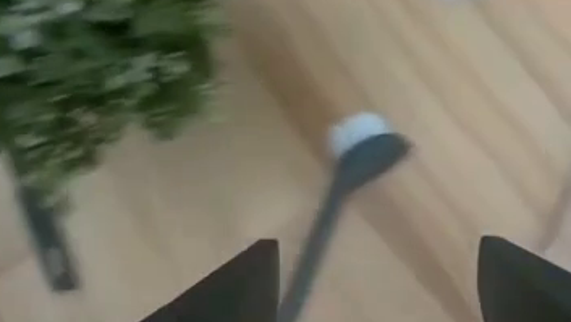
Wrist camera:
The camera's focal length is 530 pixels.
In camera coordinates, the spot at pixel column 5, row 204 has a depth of 39.8 cm.
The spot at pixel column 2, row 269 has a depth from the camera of 38.9 cm.
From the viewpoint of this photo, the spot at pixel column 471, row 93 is 32.6 cm away.
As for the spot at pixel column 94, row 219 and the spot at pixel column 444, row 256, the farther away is the spot at pixel column 94, row 219.
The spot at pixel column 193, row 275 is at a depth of 35.1 cm.
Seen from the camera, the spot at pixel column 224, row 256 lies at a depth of 34.8 cm.
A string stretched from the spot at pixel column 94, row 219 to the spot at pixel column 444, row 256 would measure 23.8 cm.
